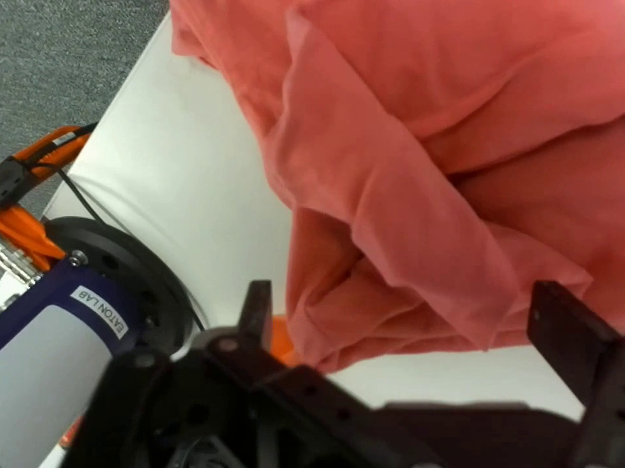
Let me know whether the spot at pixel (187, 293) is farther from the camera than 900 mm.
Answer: No
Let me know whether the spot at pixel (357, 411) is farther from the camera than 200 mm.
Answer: No
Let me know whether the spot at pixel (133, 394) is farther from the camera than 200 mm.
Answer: No
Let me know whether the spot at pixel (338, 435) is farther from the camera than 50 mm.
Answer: Yes
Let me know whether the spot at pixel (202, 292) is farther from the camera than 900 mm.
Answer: No
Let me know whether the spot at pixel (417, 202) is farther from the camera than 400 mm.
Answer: No
